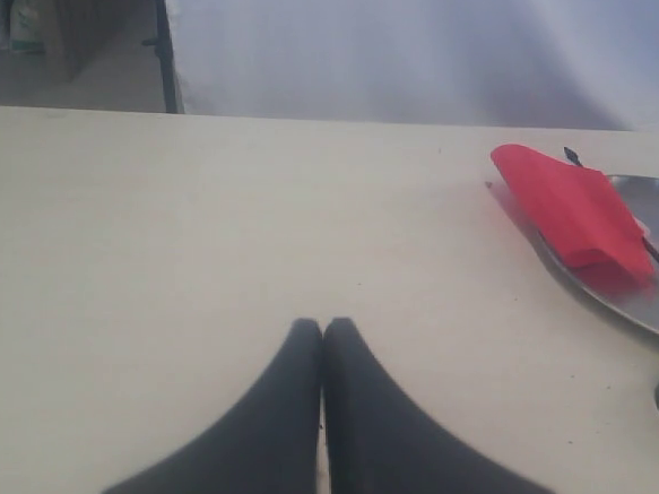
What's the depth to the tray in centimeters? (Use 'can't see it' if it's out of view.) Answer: 41.8
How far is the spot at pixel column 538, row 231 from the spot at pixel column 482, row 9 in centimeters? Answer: 41.4
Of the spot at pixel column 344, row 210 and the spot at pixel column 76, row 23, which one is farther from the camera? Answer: spot at pixel column 76, row 23
